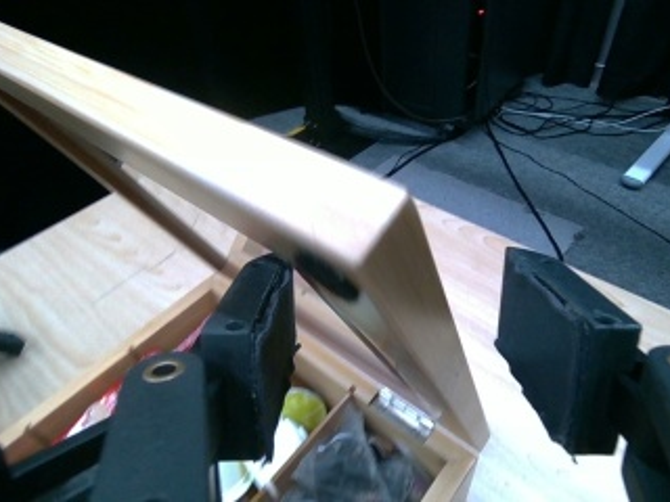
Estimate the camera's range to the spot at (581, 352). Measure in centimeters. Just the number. 6.8
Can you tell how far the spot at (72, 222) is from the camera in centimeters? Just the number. 54.5
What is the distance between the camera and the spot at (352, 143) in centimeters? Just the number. 175.2
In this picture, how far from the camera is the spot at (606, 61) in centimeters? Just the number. 178.4
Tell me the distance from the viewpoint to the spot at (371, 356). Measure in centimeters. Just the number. 27.7
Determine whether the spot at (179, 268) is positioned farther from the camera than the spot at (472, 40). no
